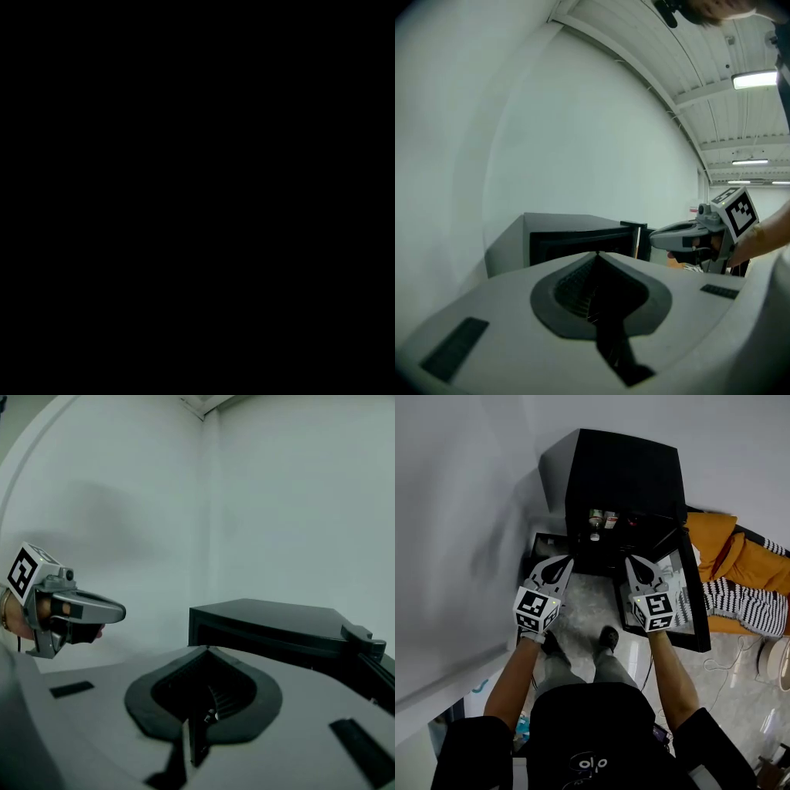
[request] So how much further back is the surface at (x=184, y=551) than the fridge near (x=278, y=626), then (inches)?
[reply] Roughly 20.7 inches
[request] Looking at this photo, would you say the surface at (x=143, y=491) is nearer to the camera than the surface at (x=173, y=645)?
[reply] Yes
[request] distance from camera to the surface at (x=104, y=637) (inches)?
[reply] Roughly 19.0 inches
[request] How far does the surface at (x=104, y=637) sit from the fridge near (x=278, y=626) (inches)?
[reply] Roughly 24.6 inches
